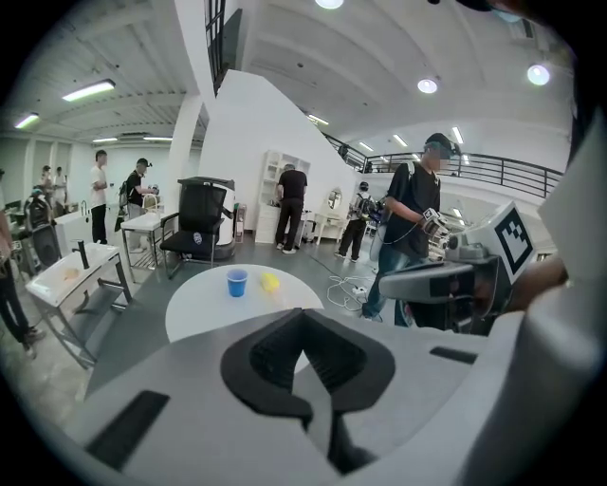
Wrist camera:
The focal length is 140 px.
For my depth test, please say which of the cup at pixel x=236, y=283 and the point at x=199, y=138 is the farther object.
Options: the point at x=199, y=138 | the cup at pixel x=236, y=283
the point at x=199, y=138
For my depth test, please say which of the point at x=272, y=284 and the point at x=364, y=167 is the farther object.
Options: the point at x=364, y=167 | the point at x=272, y=284
the point at x=364, y=167
For my depth test, please say which of the point at x=405, y=125 and the point at x=325, y=112 is the farther object.
Options: the point at x=405, y=125 | the point at x=325, y=112
the point at x=325, y=112
For my depth test, please say which of the point at x=413, y=158 and the point at x=283, y=198 is the farther object.
Options: the point at x=413, y=158 | the point at x=283, y=198
the point at x=413, y=158
In three-dimensional space, how far apart are the point at x=405, y=125 and the cup at pixel x=236, y=283?
Options: 514 centimeters | 786 centimeters
786 centimeters
